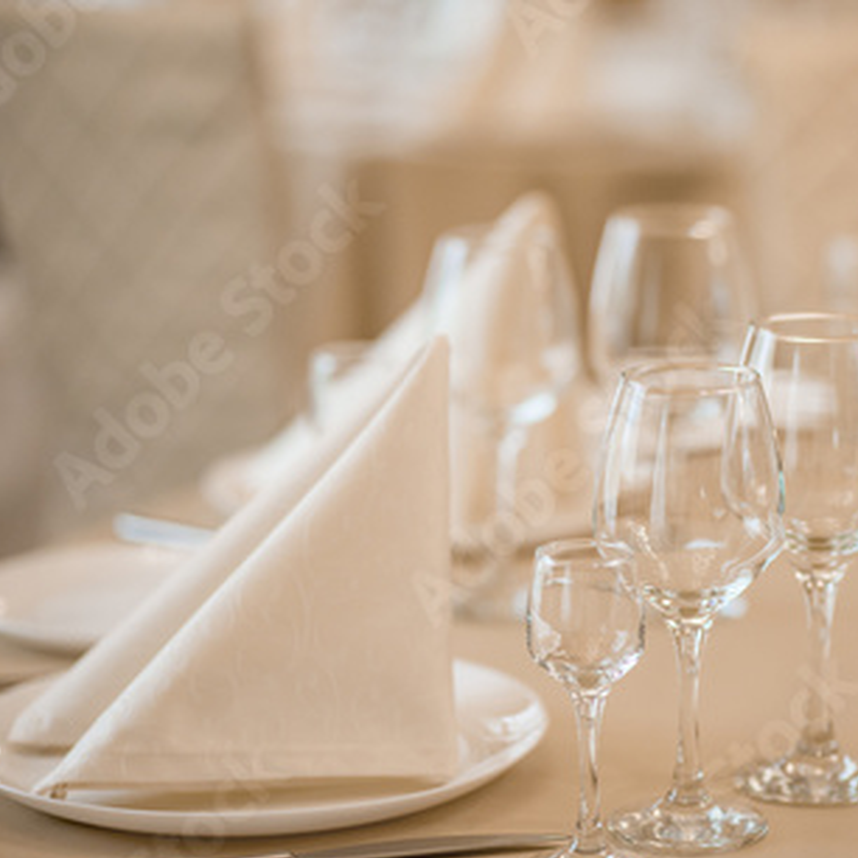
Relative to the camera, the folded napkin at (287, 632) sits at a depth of 1.2 metres.
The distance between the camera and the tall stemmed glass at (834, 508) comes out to 1.2 metres.
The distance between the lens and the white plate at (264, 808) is 1.2 metres.
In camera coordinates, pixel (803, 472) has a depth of 1.2 metres.
